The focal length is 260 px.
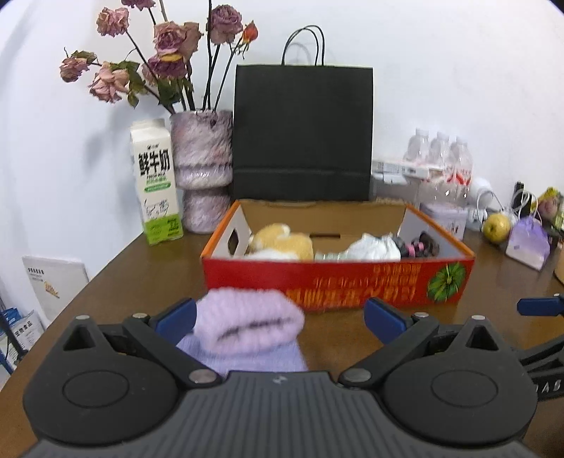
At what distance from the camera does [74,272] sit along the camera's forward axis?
695 mm

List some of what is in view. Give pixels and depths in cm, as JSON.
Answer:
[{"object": "pear", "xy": [497, 227], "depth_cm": 43.2}, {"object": "box", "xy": [338, 282], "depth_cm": 27.1}, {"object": "milk carton", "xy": [155, 187], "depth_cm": 43.7}, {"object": "folded lilac cloth", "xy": [247, 328], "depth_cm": 22.8}, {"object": "yellow plush toy", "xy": [282, 241], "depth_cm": 34.3}, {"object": "table", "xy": [141, 275], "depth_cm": 36.4}]

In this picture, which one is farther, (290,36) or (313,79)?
(290,36)

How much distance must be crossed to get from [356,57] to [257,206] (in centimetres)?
40.6

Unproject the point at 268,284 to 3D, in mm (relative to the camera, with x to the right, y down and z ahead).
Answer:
(-13, 52, 273)

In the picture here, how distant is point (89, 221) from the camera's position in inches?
24.98

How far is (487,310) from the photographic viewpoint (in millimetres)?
265

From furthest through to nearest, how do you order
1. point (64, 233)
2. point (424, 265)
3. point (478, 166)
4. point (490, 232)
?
point (64, 233), point (478, 166), point (490, 232), point (424, 265)

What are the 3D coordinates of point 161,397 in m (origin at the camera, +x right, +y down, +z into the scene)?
(-0.027, 0.037, 0.048)

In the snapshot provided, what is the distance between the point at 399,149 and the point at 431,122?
0.385 feet

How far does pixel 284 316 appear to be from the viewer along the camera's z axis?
0.237m

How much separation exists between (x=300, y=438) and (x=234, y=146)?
472 millimetres

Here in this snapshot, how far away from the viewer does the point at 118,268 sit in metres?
0.378

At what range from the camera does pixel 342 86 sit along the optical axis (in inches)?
15.96

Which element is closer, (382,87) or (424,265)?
(424,265)

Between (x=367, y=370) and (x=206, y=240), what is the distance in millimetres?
455

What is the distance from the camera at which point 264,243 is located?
0.357 metres

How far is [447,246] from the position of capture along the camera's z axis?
32.5cm
